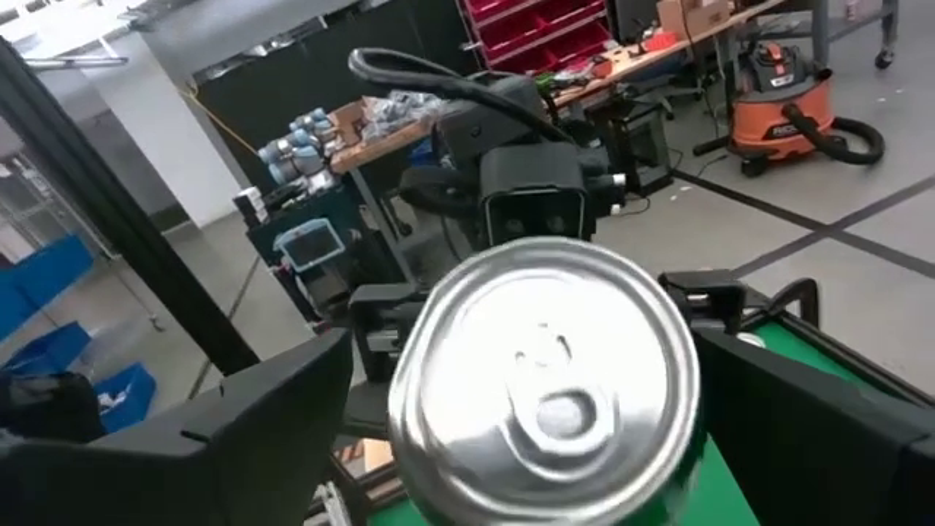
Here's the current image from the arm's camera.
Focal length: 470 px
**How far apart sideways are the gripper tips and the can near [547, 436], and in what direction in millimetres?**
right: 3

